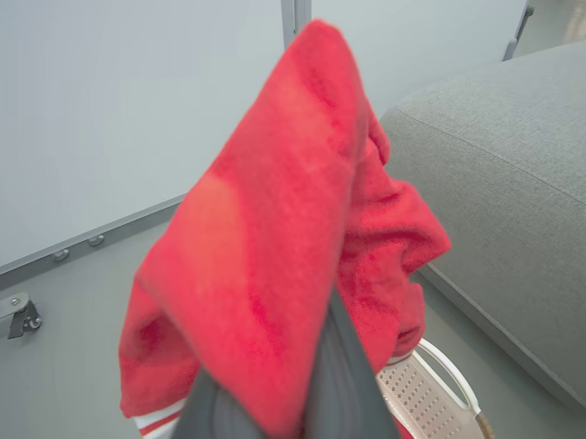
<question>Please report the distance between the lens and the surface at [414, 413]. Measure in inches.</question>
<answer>17.5 inches</answer>
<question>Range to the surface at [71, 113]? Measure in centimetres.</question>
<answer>53.1 centimetres</answer>
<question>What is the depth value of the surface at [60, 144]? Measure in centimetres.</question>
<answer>55.1 centimetres</answer>
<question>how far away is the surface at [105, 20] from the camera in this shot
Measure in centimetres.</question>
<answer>48.1 centimetres</answer>
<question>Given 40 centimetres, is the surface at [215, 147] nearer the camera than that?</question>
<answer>nope</answer>
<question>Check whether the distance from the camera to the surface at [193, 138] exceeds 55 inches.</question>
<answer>nope</answer>
